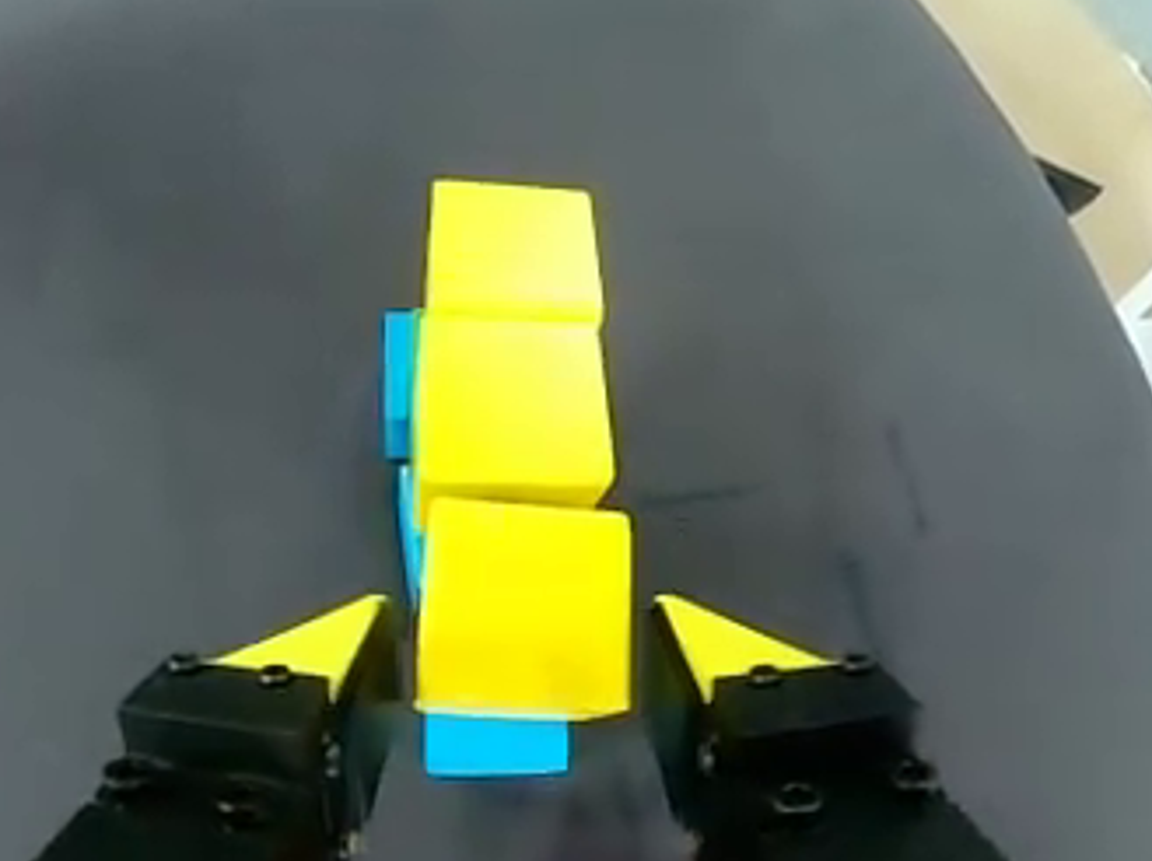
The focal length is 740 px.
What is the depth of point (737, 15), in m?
0.354
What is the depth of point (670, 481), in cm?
21.1
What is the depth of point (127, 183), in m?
0.234
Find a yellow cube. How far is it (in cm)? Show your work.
Pixel: (530, 589)
Edge pixels: (426, 605), (633, 616)
Size in the image = sqrt((633 - 426)^2 + (616 - 605)^2) = 207 px
Actual size: about 3.1 cm
Distance from the camera = focal length * actual size / size in the image = 740 * 3.1 / 207 = 11.1 cm
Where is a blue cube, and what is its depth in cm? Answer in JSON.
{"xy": [467, 747], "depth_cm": 13.7}
